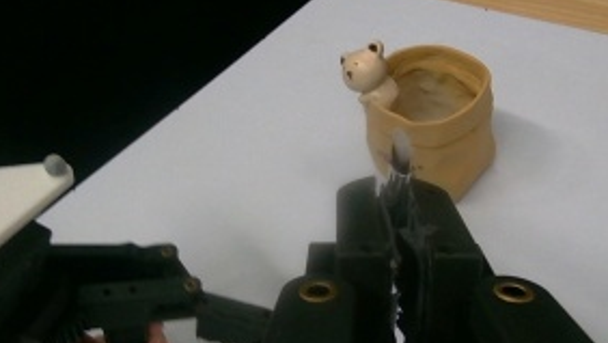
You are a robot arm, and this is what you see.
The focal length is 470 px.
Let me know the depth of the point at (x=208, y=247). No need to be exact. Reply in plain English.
Its depth is about 14 inches.
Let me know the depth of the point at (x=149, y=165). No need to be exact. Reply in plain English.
Its depth is about 18 inches.
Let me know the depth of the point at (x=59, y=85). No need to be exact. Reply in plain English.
Its depth is about 39 inches.
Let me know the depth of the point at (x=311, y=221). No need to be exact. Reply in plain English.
Its depth is about 13 inches.
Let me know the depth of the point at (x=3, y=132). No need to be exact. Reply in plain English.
Its depth is about 38 inches.
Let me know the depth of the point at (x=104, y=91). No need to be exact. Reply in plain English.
Its depth is about 42 inches.
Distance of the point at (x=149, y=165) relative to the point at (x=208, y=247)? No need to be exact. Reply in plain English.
Around 5 inches, point to point.
